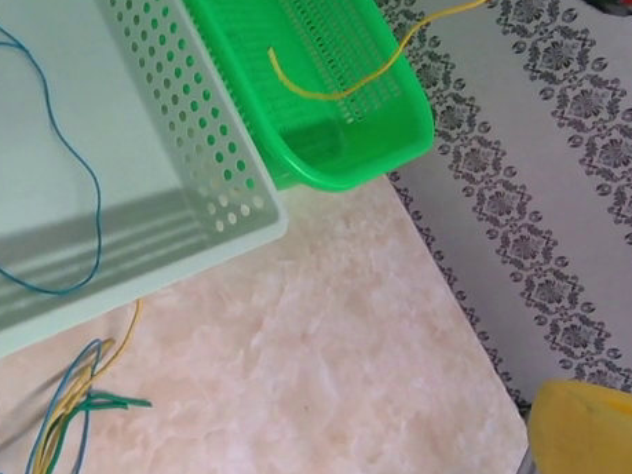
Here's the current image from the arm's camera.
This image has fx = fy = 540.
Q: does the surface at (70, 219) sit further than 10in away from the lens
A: Yes.
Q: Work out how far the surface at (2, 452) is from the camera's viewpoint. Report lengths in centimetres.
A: Around 27.8cm.
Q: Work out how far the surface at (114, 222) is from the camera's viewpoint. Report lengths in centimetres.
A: Around 37.1cm.
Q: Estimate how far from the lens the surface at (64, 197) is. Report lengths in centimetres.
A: Around 35.0cm.
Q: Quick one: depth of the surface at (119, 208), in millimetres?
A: Around 378mm.
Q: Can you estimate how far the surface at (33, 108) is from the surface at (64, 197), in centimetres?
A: Around 7.0cm.
